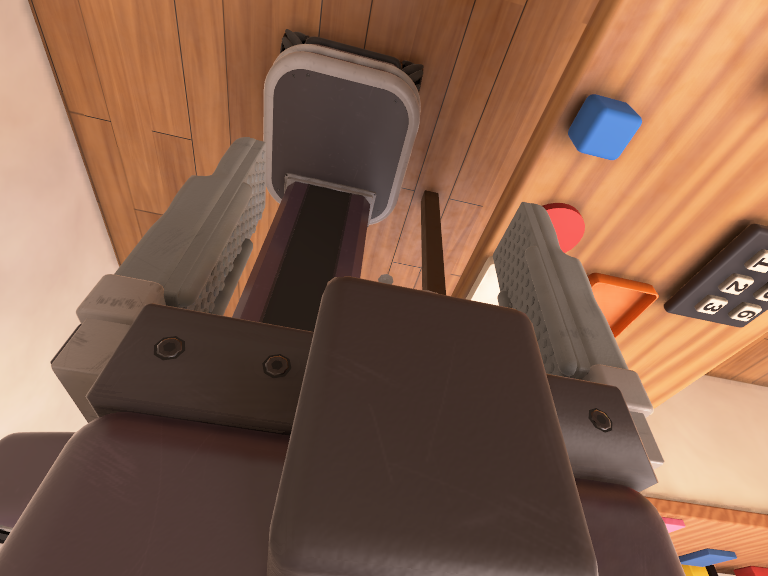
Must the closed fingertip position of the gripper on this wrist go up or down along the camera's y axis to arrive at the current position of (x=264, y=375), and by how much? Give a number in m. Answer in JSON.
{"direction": "down", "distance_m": 0.047}

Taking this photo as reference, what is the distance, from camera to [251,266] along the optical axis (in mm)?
1754

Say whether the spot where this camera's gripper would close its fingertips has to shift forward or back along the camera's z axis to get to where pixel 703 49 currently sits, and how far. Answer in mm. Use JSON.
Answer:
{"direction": "forward", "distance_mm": 290}

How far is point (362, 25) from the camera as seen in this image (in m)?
1.090

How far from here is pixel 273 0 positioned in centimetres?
106.1

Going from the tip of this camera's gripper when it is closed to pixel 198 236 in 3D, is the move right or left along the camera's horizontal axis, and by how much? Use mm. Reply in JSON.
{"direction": "left", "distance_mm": 49}

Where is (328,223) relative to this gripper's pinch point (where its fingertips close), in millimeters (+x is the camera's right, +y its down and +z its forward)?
(-147, -135, 886)

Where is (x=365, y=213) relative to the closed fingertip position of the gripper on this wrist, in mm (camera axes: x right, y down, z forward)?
(-55, -177, 972)

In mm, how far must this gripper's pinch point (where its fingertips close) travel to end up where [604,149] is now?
433

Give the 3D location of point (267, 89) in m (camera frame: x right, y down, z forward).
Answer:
(-0.288, -0.491, 0.989)

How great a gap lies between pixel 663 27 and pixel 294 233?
2.540ft

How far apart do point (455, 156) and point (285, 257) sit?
2.396 feet

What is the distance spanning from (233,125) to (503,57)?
0.857 m

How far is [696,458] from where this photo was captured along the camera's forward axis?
5.677 feet

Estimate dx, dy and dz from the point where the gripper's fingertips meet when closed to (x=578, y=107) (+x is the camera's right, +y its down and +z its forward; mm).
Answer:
(239, -191, 341)

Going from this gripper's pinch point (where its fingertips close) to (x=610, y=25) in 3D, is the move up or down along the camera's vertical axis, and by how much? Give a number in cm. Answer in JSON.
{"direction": "up", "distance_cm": 25.3}

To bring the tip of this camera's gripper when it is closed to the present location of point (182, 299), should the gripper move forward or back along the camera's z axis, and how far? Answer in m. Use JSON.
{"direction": "back", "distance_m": 0.067}

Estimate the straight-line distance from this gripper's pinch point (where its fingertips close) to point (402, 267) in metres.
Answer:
1.557

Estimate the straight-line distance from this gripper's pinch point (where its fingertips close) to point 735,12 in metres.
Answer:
0.520

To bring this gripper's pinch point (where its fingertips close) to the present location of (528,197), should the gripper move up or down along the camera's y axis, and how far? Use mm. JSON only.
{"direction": "up", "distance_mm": 101}
